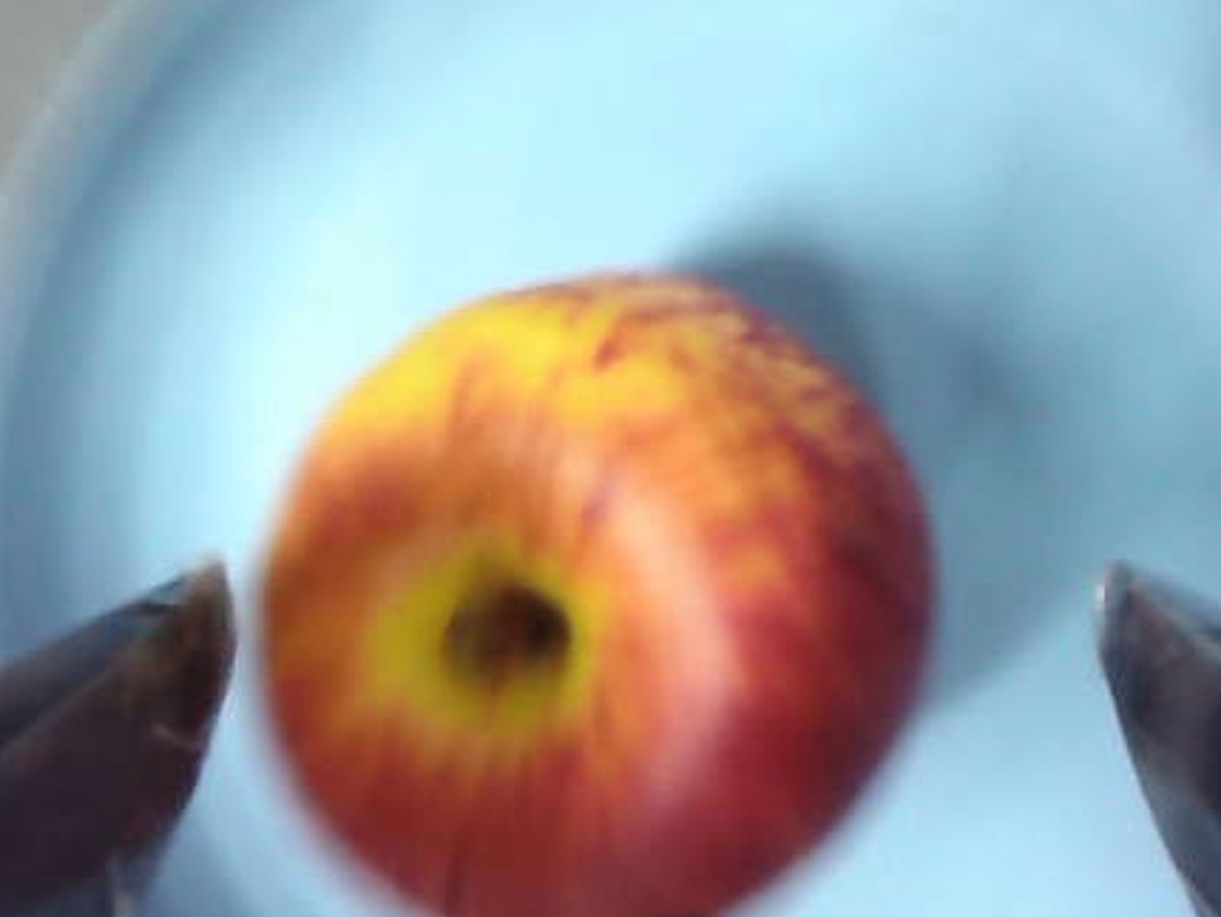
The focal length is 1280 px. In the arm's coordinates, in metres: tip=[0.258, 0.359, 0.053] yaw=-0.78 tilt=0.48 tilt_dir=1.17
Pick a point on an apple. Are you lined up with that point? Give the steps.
Apple: at (597, 594)
Spot straight below the gripper: (671, 597)
Gap right in the picture ≈ -0.001 m
Gap up in the picture ≈ 0.004 m
Picture right, in the arm's axes = (cos(yaw), sin(yaw)) = (cos(-0.78), sin(-0.78)) = (0.711, -0.703)
Picture up, in the arm's axes = (-sin(yaw), cos(yaw)) = (0.703, 0.711)
Move = gap right * picture right + gap up * picture up = -0.001 * (0.711, -0.703) + 0.004 * (0.703, 0.711) = (0.002, 0.004) m
Goal = tip + move = (0.258, 0.359) + (0.002, 0.004) = (0.260, 0.363) m
Length of the move = sqrt(0.002^2 + 0.004^2) = 0.004 m
Lined up (within 0.02 m)? 0.004 < 0.02, so yes
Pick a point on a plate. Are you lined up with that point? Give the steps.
Plate: at (867, 15)
Spot straight below the gripper: (671, 597)
Gap right in the picture ≈ 0.020 m
Gap up in the picture ≈ 0.072 m
Picture right, in the arm's axes = (cos(yaw), sin(yaw)) = (cos(-0.78), sin(-0.78)) = (0.711, -0.703)
Picture up, in the arm's axes = (-sin(yaw), cos(yaw)) = (0.703, 0.711)
Move = gap right * picture right + gap up * picture up = 0.020 * (0.711, -0.703) + 0.072 * (0.703, 0.711) = (0.065, 0.037) m
Goal = tip + move = (0.258, 0.359) + (0.065, 0.037) = (0.323, 0.396) m
Length of the move = sqrt(0.065^2 + 0.037^2) = 0.075 m
Lined up (within 0.02 m)? 0.075 >= 0.02, so no
